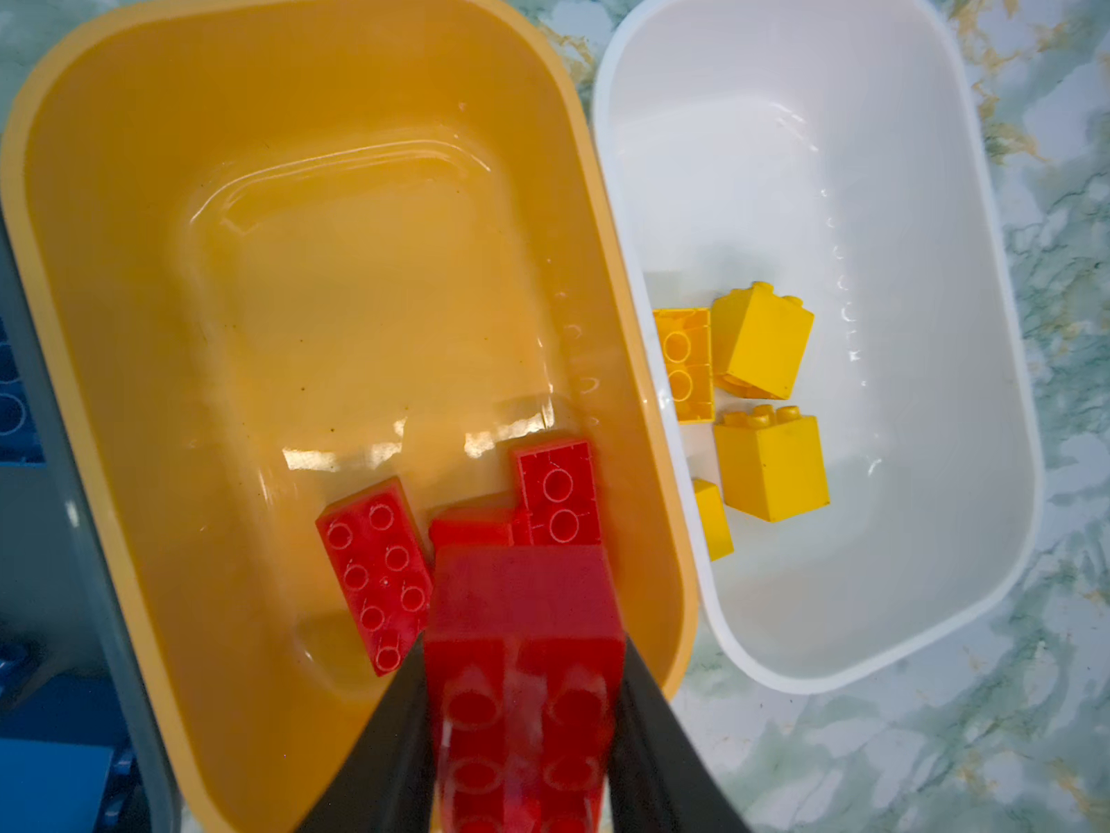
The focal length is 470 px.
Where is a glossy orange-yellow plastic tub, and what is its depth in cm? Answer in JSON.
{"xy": [308, 218], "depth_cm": 19.6}
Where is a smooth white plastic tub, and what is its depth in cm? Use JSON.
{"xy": [784, 123], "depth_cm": 23.9}
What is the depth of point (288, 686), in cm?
17.9
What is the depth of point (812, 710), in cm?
24.7
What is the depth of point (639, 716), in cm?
7.1
